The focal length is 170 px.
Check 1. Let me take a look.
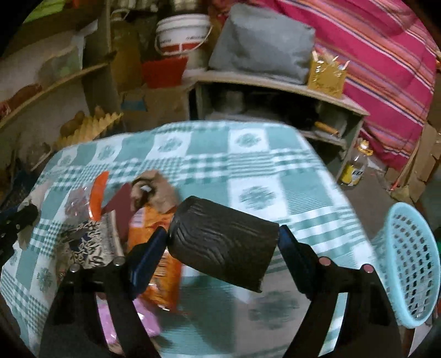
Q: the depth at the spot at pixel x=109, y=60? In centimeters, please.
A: 45.6 cm.
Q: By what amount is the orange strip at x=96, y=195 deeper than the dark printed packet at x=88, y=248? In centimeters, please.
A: 4.8 cm.
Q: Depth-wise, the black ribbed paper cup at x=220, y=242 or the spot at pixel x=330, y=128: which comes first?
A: The black ribbed paper cup at x=220, y=242.
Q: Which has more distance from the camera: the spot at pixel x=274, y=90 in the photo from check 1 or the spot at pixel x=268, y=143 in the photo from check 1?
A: The spot at pixel x=274, y=90 in the photo from check 1.
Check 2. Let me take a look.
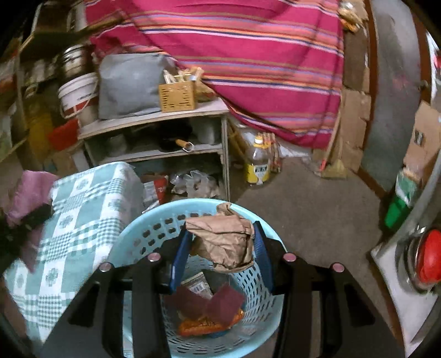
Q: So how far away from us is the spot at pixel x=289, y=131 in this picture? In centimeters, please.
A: 115.0 cm.
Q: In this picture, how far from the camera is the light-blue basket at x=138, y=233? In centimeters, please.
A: 24.0 cm.
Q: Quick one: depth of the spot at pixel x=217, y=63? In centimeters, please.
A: 81.9 cm.
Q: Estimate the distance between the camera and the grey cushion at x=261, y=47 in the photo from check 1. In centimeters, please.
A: 53.1 cm.
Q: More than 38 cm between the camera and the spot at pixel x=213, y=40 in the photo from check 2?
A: Yes.
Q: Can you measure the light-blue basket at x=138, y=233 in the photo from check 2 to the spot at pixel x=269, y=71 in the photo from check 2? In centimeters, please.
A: 108.6 cm.
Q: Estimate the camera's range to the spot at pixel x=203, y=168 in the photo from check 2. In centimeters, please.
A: 102.6 cm.
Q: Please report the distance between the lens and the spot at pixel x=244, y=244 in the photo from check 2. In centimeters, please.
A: 10.1 cm.
